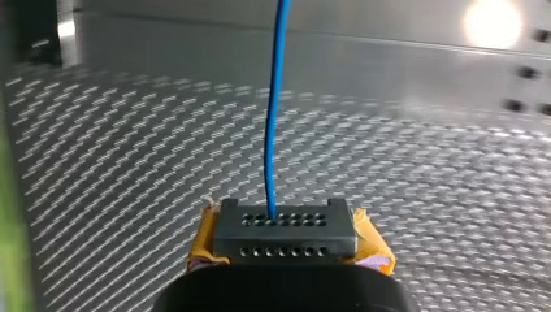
point (96, 81) camera depth = 15 inches
point (211, 169) range from camera = 16 inches
point (11, 108) vs point (538, 100) farther = point (11, 108)
extra camera distance point (128, 298) compared to point (502, 181) = 4 inches
distance from camera to point (265, 29) = 14 inches
measured distance point (502, 181) to point (11, 108) = 20 inches
point-to-point distance point (265, 29)–point (96, 81) = 7 inches
